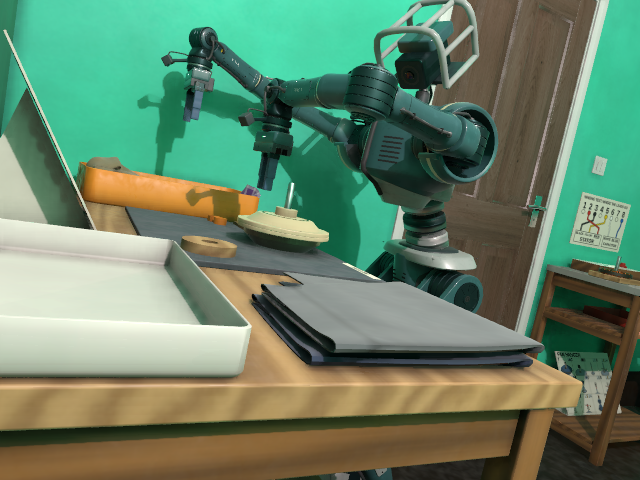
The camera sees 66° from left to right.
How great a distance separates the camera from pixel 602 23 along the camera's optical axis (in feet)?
7.403

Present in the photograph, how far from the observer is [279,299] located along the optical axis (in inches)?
20.57

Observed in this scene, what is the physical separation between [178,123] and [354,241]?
0.779 meters

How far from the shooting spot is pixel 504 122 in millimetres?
2134

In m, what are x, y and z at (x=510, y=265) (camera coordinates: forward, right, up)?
(2.328, 0.904, -0.121)

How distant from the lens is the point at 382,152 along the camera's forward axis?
1215 mm

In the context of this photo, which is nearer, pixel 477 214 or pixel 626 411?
pixel 477 214

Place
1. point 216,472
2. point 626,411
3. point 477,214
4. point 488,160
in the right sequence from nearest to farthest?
1. point 216,472
2. point 488,160
3. point 477,214
4. point 626,411

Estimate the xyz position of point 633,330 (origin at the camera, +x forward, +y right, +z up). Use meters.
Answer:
(2.003, 1.280, -0.369)

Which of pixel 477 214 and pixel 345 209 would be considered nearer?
pixel 345 209

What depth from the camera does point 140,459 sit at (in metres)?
0.347

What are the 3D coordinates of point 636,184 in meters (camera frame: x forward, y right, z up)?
(2.597, 1.675, 0.294)

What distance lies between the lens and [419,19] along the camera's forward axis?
185.2cm

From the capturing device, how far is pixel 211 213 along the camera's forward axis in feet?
4.472

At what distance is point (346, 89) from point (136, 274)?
0.501 meters

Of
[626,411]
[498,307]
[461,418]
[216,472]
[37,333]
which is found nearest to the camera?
[37,333]

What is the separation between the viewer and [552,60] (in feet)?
7.194

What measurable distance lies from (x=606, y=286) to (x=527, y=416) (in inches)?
75.15

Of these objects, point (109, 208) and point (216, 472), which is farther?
point (109, 208)

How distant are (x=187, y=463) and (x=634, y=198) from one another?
2.889 meters

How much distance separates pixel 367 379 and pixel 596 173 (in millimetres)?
2456

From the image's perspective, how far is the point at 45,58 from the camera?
1.366 metres

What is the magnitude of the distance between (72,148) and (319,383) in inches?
52.36
